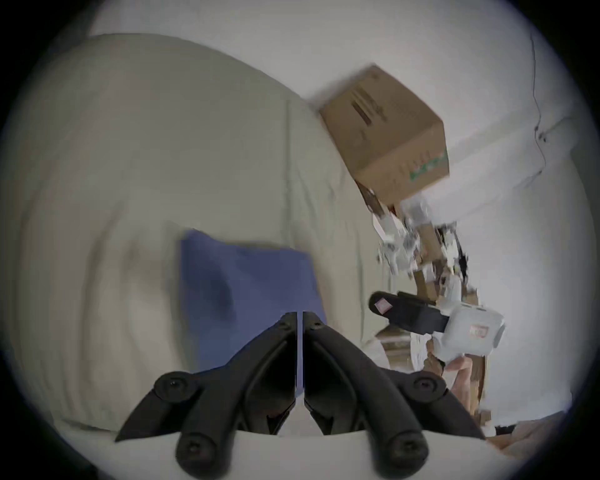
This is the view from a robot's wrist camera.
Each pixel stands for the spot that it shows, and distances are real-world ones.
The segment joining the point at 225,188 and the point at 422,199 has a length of 1.359 m.
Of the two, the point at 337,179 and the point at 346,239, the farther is the point at 337,179.
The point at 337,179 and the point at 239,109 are 0.389 m apart.
